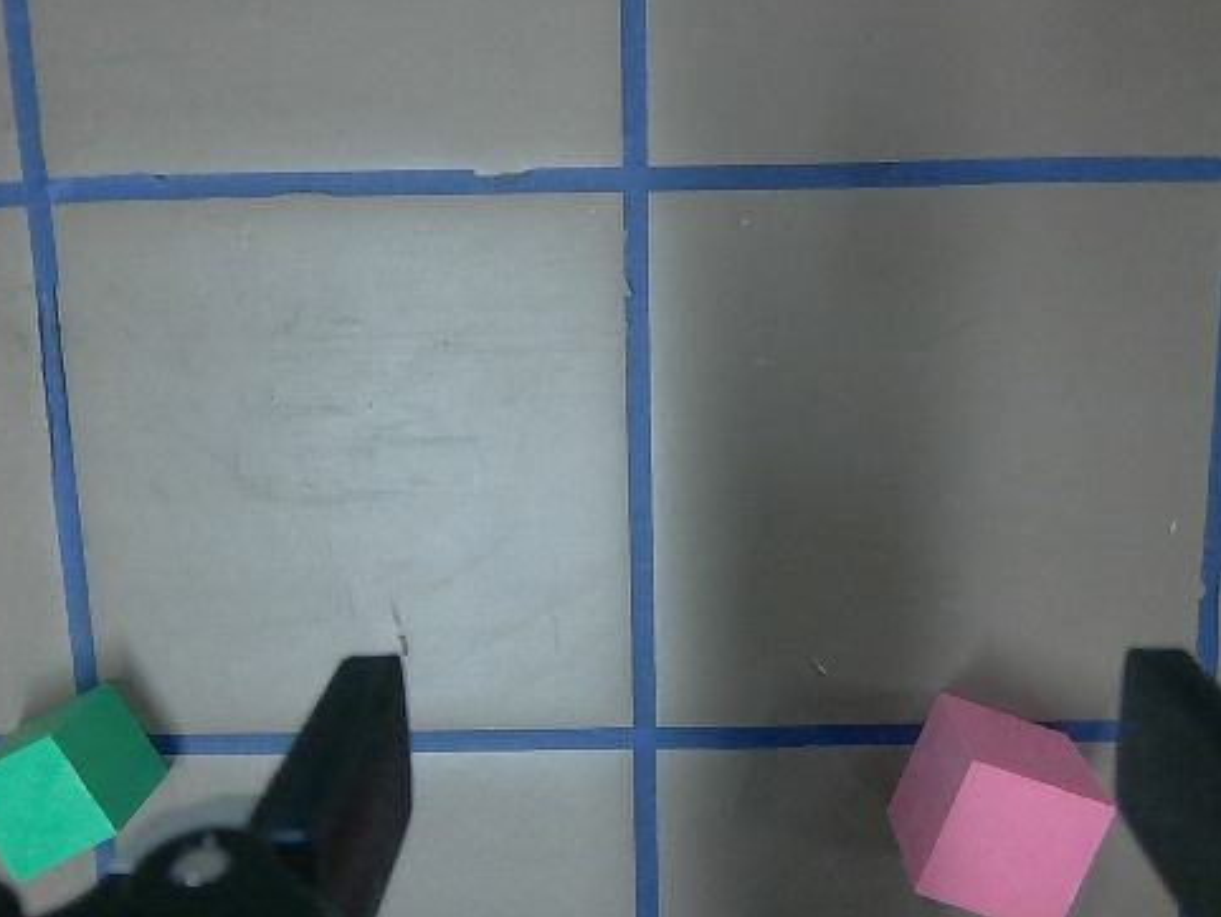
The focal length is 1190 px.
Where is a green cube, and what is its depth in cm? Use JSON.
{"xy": [74, 773], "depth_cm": 45.3}
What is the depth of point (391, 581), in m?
0.49
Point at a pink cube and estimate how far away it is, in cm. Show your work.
Location: (1001, 811)
Edges: (902, 775), (1093, 857)
Apparent span = sqrt((1093 - 902)**2 + (857 - 775)**2) = 208 px
True span ~ 7.9 cm
Depth = focal length * true span / apparent span = 1190 * 7.9 / 208 = 45.2 cm
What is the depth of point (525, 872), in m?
0.51
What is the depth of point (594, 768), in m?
0.51
